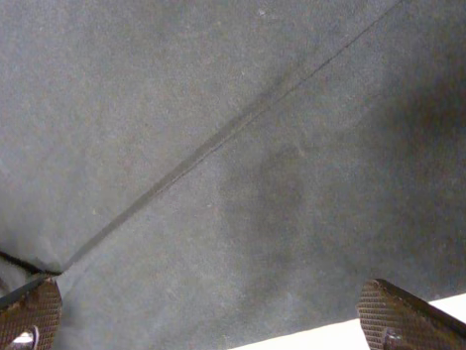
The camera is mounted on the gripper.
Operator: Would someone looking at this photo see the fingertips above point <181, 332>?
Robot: Yes.
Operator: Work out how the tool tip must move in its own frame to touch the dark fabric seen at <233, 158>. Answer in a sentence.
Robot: The TCP reaches the dark fabric seen at <233, 158> after a tool-frame translation of 1.3 cm to the right, 0.8 cm up and 9.2 cm forward.
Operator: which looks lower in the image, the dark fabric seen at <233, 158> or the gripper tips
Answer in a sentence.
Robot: In the image, the gripper tips appear lower than the dark fabric seen at <233, 158>.
